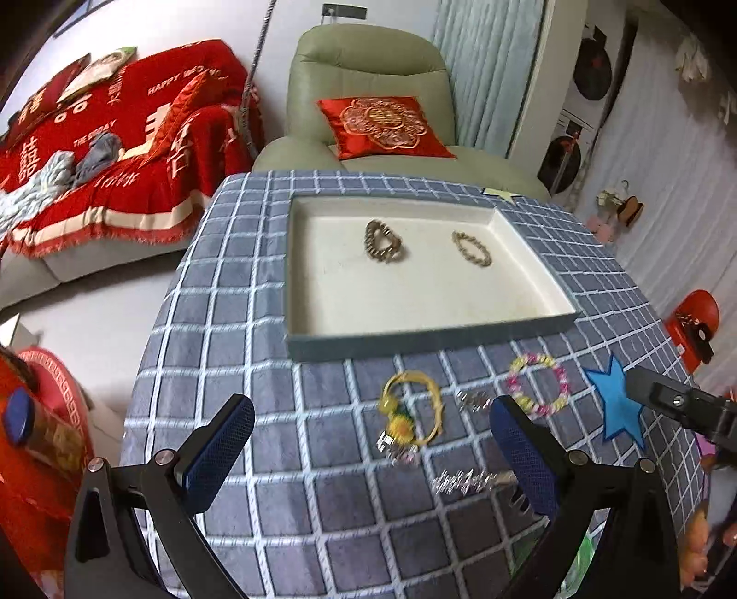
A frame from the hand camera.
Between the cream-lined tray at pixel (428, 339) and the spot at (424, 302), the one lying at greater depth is the spot at (424, 302).
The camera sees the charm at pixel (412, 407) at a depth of 0.196 m.
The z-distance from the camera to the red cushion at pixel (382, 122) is 0.815 m.
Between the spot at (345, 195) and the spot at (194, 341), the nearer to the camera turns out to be the spot at (194, 341).
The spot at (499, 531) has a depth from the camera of 0.137 m.
